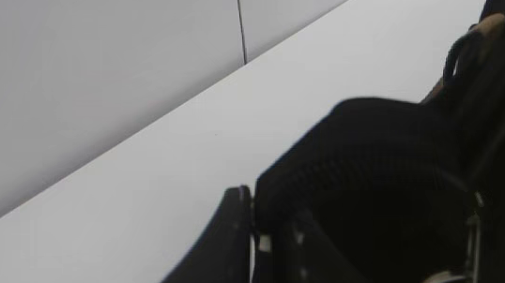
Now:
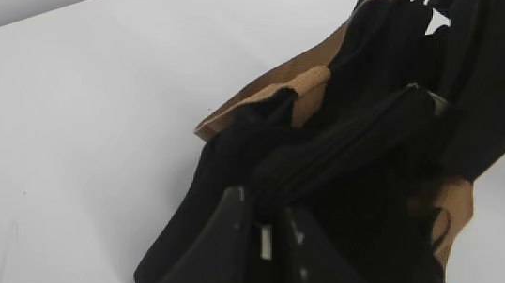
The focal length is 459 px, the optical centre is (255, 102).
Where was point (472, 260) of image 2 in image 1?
out of view
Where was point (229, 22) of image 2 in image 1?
[296, 110]
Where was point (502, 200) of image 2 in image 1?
out of view
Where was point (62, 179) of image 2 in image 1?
out of view
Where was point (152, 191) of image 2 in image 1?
out of view
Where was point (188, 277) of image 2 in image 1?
on the gripper
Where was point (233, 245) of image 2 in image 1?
on the gripper
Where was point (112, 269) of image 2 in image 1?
out of view
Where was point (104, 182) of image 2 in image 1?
out of view
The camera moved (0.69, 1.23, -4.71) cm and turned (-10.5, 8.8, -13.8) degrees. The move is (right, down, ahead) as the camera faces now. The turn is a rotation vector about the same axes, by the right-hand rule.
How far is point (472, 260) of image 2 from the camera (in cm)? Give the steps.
In image 1: out of view, so can't triangulate
Depth by eye ≈ 40.3 cm
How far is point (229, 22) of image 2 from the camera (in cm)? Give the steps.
In image 1: (296, 110)
Lens distortion: small
With the camera's turn undone = (296, 110) rotated by (10.5, -8.8, 13.8) degrees = (233, 27)
Disparity in y = 27 - 22 = 5 px, too small to triangulate
Depth by eye ≈ 53.0 cm
